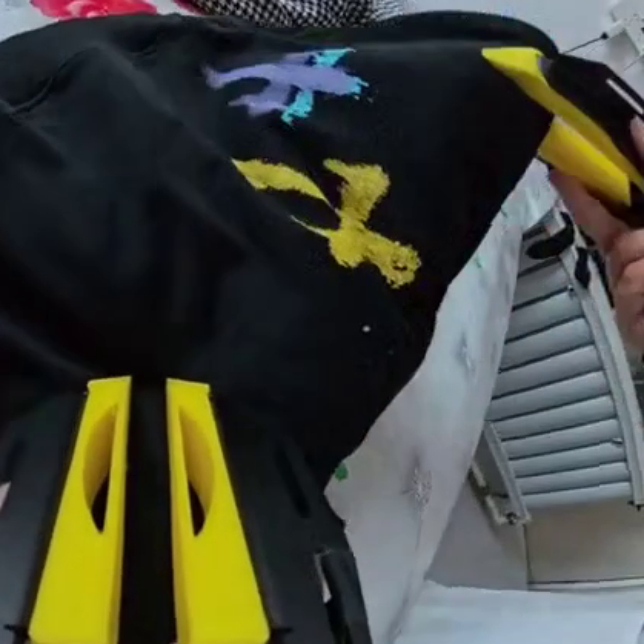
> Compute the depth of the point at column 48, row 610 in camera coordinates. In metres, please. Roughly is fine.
0.05
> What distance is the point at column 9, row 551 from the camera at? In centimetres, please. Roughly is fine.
5
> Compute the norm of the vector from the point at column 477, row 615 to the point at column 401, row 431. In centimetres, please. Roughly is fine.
17
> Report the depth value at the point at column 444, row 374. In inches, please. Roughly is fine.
19
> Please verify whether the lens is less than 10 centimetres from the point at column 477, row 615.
no
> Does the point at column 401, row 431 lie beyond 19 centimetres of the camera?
yes
